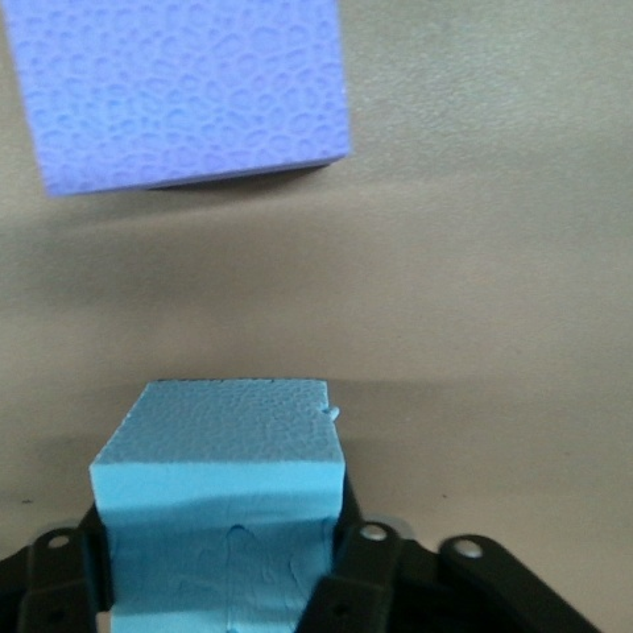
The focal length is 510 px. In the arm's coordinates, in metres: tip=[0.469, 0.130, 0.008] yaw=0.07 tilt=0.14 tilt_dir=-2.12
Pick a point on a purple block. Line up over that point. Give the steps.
Purple block: at (185, 92)
Spot straight below the gripper: (233, 504)
Gap right in the picture ≈ 0.002 m
Gap up in the picture ≈ 0.114 m
Picture right, in the arm's axes = (cos(yaw), sin(yaw)) = (cos(0.07), sin(0.07)) = (0.998, 0.070)
Picture up, in the arm's axes = (-sin(yaw), cos(yaw)) = (-0.070, 0.998)
Move = gap right * picture right + gap up * picture up = 0.002 * (0.998, 0.070) + 0.114 * (-0.070, 0.998) = (-0.006, 0.114) m
New position = tip + move = (0.469, 0.130) + (-0.006, 0.114) = (0.463, 0.244) m
Length of the move = sqrt((-0.006)^2 + 0.114^2) = 0.114 m
Lined up before the move (within 0.02 m)? 0.114 >= 0.02, so no
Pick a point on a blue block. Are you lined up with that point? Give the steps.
Blue block: at (218, 462)
Spot straight below the gripper: (233, 504)
Gap right in the picture ≈ 0.003 m
Gap up in the picture ≈ 0.037 m
Picture right, in the arm's axes = (cos(yaw), sin(yaw)) = (cos(0.07), sin(0.07)) = (0.998, 0.070)
Picture up, in the arm's axes = (-sin(yaw), cos(yaw)) = (-0.070, 0.998)
Move = gap right * picture right + gap up * picture up = 0.003 * (0.998, 0.070) + 0.037 * (-0.070, 0.998) = (0.000, 0.037) m
New position = tip + move = (0.469, 0.130) + (0.000, 0.037) = (0.469, 0.167) m
Length of the move = sqrt(0.000^2 + 0.037^2) = 0.037 m
Lined up (within 0.02 m)? 0.037 >= 0.02, so no
